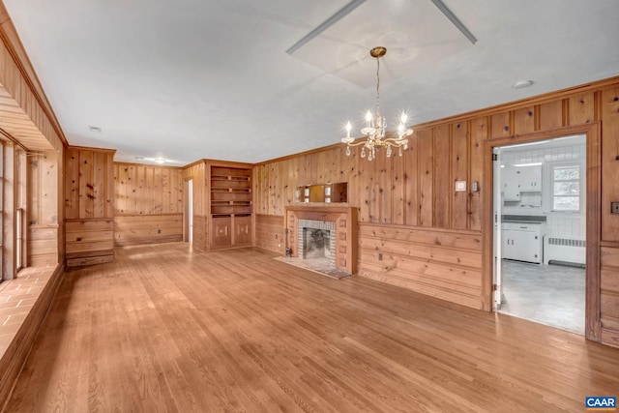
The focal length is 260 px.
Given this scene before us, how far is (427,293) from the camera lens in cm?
376

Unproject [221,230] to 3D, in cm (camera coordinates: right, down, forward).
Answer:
(-246, 67, 734)

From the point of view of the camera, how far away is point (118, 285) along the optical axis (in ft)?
13.5

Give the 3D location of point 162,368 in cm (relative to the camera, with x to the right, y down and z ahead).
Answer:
(-116, 128, 210)

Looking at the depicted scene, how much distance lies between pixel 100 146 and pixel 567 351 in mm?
7624

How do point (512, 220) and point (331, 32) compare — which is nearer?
point (331, 32)

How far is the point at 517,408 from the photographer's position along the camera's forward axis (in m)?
1.69

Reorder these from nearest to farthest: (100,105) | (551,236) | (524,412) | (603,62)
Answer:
1. (524,412)
2. (603,62)
3. (100,105)
4. (551,236)

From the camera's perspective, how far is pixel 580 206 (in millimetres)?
5289

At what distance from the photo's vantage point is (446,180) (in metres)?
3.62

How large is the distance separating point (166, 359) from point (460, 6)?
10.7 feet

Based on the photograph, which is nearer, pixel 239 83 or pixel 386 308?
pixel 239 83

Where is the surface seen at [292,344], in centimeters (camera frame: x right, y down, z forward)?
(-16, 128, 245)

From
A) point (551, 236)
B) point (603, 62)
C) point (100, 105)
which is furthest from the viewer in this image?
point (551, 236)

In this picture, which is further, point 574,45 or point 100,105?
point 100,105

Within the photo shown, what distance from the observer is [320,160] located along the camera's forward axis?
5.62 metres

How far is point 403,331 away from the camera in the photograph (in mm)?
2711

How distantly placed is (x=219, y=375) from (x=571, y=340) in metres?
3.23

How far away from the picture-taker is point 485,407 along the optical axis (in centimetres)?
170

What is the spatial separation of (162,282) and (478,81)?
4979 mm

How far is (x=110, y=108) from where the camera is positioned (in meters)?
3.23

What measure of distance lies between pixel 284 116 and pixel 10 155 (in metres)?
3.60

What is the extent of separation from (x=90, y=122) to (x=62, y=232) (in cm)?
251
